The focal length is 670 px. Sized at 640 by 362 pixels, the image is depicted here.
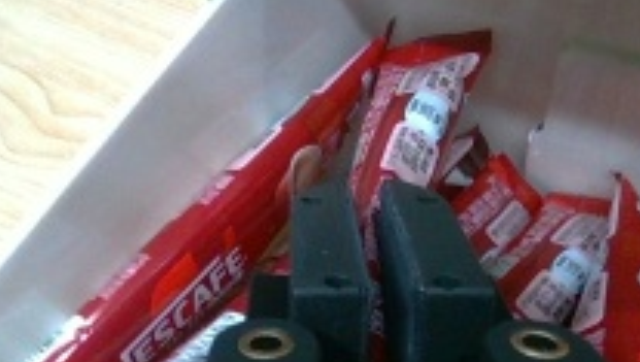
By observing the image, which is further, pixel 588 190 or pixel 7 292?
pixel 588 190

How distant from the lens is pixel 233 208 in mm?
127

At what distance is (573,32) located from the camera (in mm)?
153

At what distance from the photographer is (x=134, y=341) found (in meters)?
0.10

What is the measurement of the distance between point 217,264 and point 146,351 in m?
0.02

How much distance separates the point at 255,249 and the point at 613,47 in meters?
0.09

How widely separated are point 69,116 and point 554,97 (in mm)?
208

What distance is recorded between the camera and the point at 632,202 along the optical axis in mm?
159

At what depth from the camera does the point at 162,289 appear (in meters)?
0.11

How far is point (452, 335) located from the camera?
77 millimetres

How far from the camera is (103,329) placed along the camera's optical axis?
100mm

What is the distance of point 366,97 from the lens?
16.5 cm

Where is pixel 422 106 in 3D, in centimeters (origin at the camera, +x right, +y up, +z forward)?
(2.2, 1.6, 14.8)

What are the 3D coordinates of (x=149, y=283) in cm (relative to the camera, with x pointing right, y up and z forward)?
(-2.8, -1.7, 10.8)

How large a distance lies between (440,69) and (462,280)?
0.305 ft

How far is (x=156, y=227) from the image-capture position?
0.401ft

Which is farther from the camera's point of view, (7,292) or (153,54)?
(153,54)

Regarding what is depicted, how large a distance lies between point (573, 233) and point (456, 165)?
38 mm

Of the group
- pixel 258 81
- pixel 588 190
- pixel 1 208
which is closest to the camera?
pixel 258 81

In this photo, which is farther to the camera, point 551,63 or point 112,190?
point 551,63

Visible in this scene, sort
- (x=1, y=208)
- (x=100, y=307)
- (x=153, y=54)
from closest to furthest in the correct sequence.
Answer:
(x=100, y=307)
(x=1, y=208)
(x=153, y=54)

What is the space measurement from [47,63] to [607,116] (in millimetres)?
253

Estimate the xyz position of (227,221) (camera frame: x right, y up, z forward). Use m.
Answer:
(-0.017, -0.008, 0.125)
